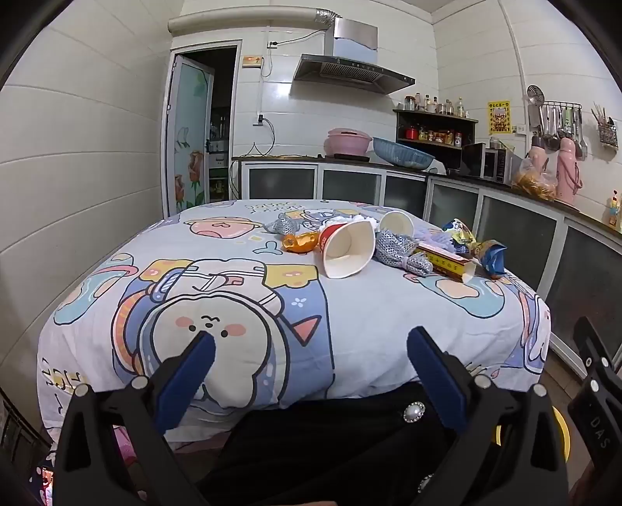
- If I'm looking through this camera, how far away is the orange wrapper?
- 15.7 in
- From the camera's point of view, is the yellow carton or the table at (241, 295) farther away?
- the yellow carton
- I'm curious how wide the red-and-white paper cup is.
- 2.7 in
